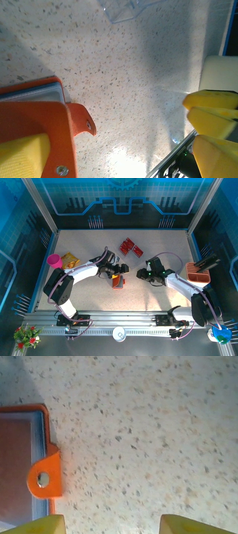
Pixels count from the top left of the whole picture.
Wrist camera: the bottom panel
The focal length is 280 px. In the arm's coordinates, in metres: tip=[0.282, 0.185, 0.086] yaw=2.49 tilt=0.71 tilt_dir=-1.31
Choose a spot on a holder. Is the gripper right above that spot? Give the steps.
Holder: pixel (10, 464)
Going straight down, the gripper lands at: (190, 480)
Error right in the image ≈ -0.143 m
Error up in the image ≈ -0.004 m
Image right, in the arm's axes = (cos(yaw), sin(yaw)) = (cos(2.49), sin(2.49)) = (-0.795, 0.606)
Image up, in the arm's axes = (-sin(yaw), cos(yaw)) = (-0.606, -0.795)
Move = error right × image right + error up × image up = -0.143 × (-0.795, 0.606) + (-0.004) × (-0.606, -0.795) = (0.116, -0.083) m
New position = tip + move = (0.282, 0.185) + (0.116, -0.083) = (0.398, 0.102) m
Distance to move = √(0.116² + (-0.083)²) = 0.143 m
Lined up (within 0.02 m)? 0.143 ≥ 0.02, so no
